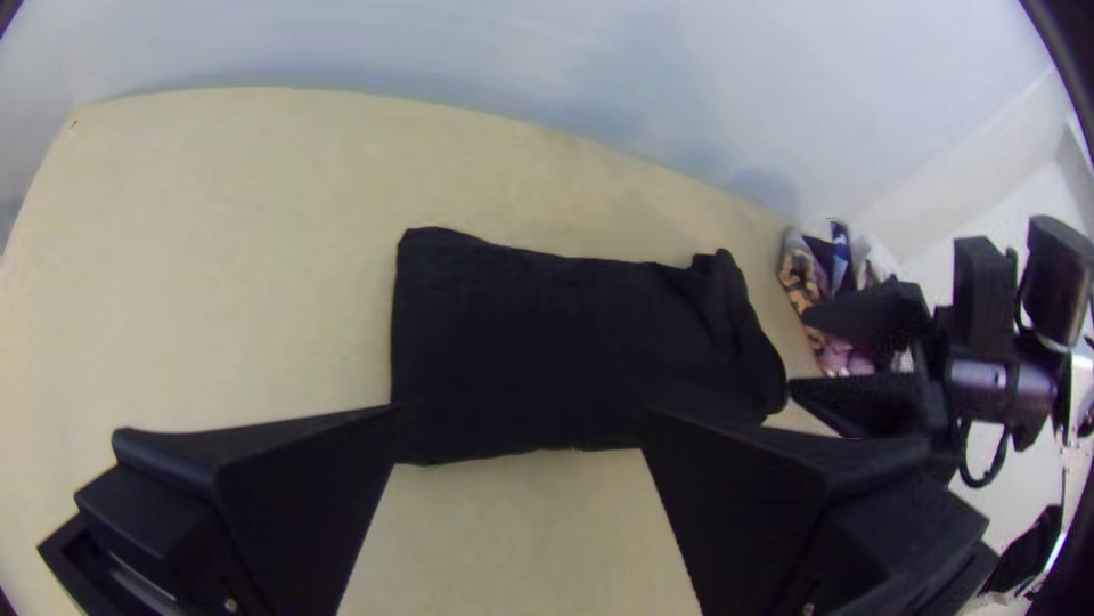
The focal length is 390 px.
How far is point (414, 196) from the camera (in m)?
0.292
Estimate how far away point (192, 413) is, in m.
0.173
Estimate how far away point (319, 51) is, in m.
0.273
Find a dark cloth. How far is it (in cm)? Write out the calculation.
Pixel: (610, 334)
Edges: (589, 259), (589, 448)
Apparent span = 448 - 259 = 189 px
Physical span ≈ 13.5 cm
Depth = focal length × physical span / apparent span = 390 × 13.5 / 189 = 27.9 cm
